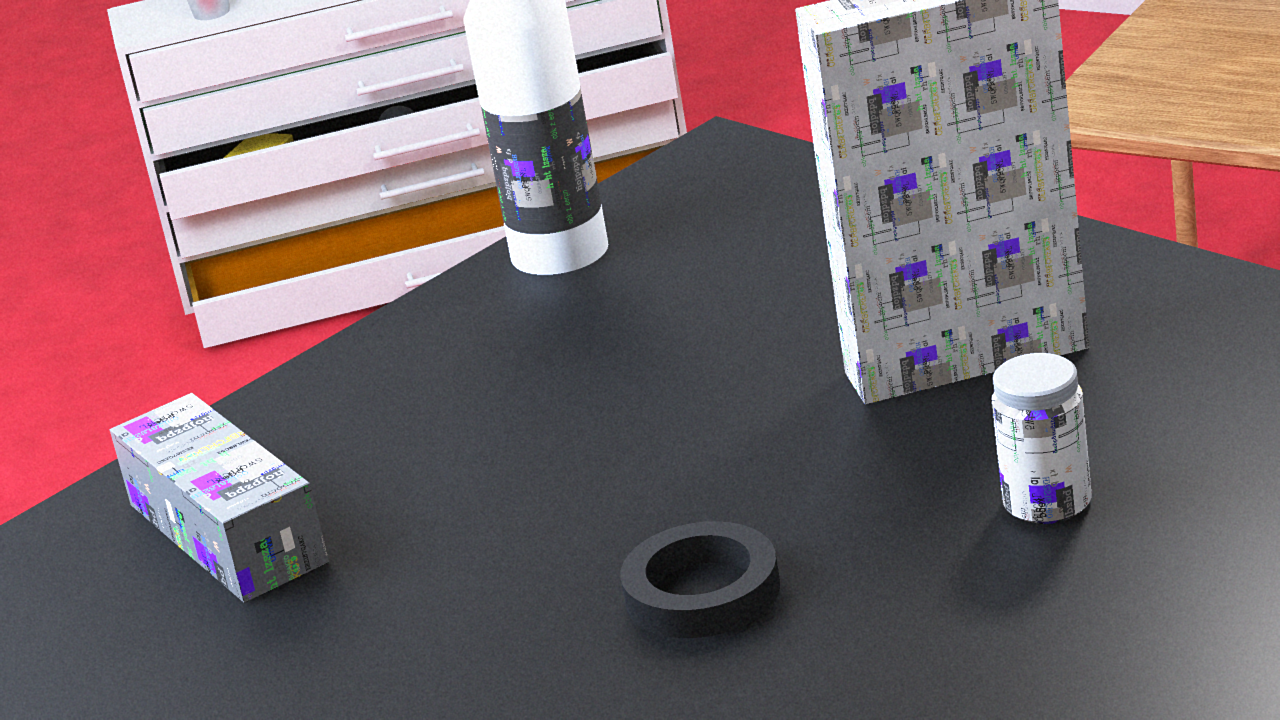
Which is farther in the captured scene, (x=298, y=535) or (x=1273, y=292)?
(x=1273, y=292)

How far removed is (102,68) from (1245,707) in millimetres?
3846

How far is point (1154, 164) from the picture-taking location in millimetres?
4384

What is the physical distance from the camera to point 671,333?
2429 millimetres

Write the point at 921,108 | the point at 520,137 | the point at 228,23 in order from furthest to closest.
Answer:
the point at 228,23 → the point at 520,137 → the point at 921,108

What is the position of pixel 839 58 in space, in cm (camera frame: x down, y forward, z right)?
(-22.2, 213.8, 14.7)

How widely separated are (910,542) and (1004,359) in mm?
247

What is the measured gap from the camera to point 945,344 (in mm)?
2270

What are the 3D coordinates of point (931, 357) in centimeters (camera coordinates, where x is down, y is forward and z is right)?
(-0.2, 227.2, 22.8)

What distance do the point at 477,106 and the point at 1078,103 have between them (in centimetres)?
111.7

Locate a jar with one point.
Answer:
(1041, 438)

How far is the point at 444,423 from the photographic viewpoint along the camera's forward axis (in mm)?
2356

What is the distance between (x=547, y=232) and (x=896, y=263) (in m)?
0.42

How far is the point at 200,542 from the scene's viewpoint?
7.210ft

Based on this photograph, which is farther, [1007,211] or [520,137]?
[520,137]

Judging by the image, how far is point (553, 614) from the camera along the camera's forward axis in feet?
6.86

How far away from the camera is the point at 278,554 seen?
85.38 inches

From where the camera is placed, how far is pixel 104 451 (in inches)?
161.74
